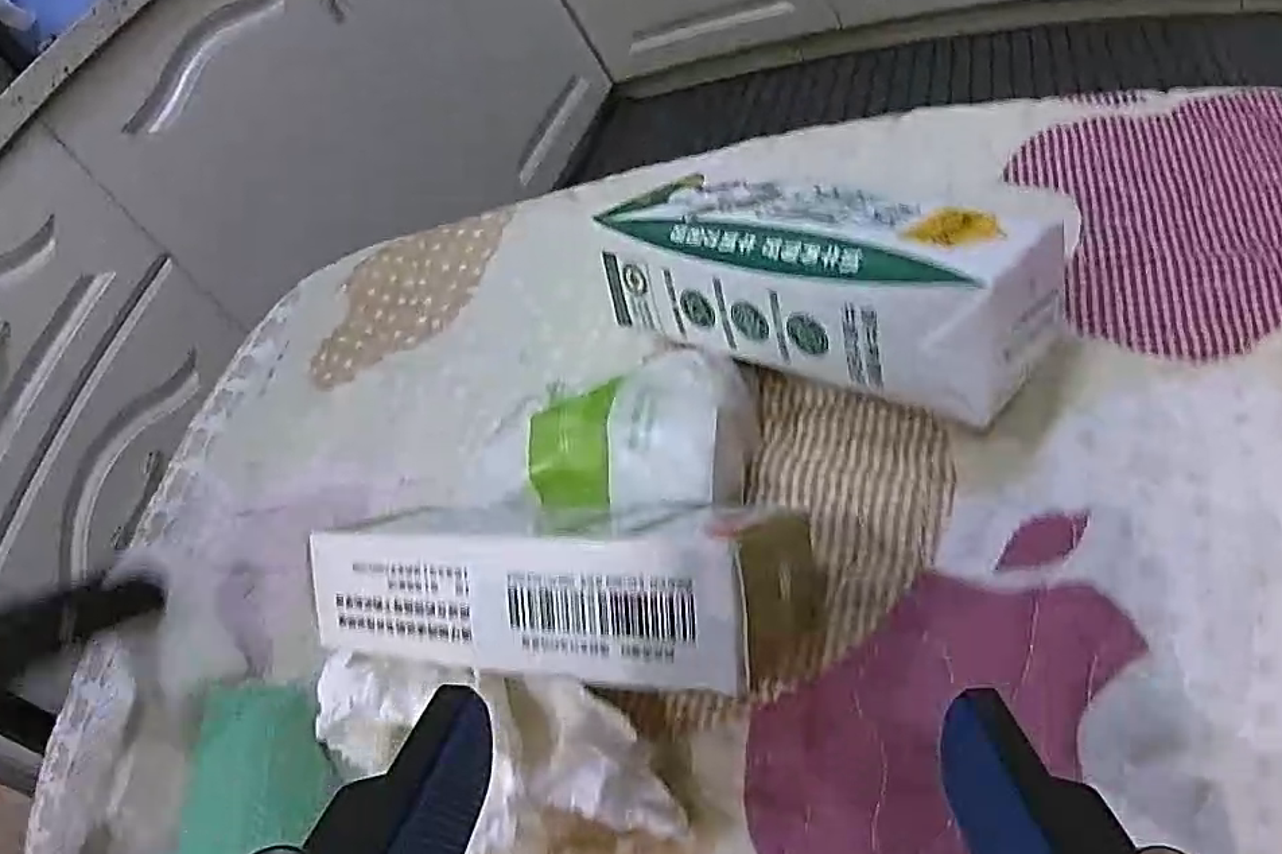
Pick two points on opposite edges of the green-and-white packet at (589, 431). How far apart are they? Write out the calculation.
Actual span ~ 7.3 cm
Opposite edges: (489, 436), (756, 424)
Apparent span = sqrt((756 - 489)**2 + (436 - 424)**2) = 267 px
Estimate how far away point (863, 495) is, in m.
0.198
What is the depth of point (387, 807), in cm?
8.7
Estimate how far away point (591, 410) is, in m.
0.213
